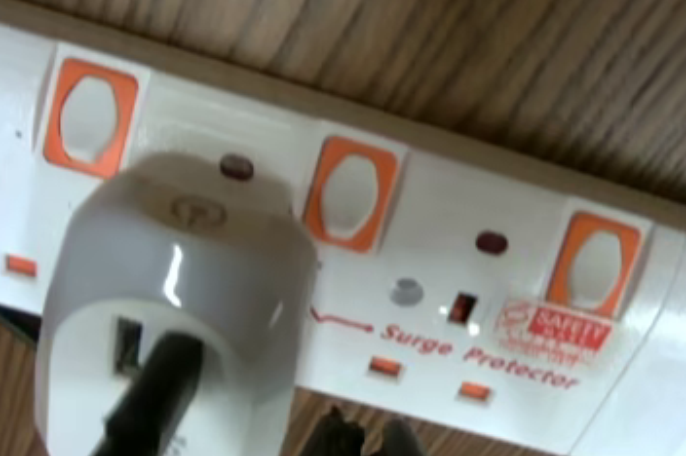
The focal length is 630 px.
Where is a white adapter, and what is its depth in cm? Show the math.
Location: (186, 254)
Endpoints: (46, 306), (298, 359)
Apparent size = √((298 - 46)² + (359 - 306)²) = 258 px
Physical size ≈ 4.4 cm
Depth = focal length × physical size / apparent size = 630 × 4.4 / 258 = 10.7 cm
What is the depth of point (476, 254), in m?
0.133
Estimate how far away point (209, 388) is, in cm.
10.9
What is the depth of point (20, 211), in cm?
13.4
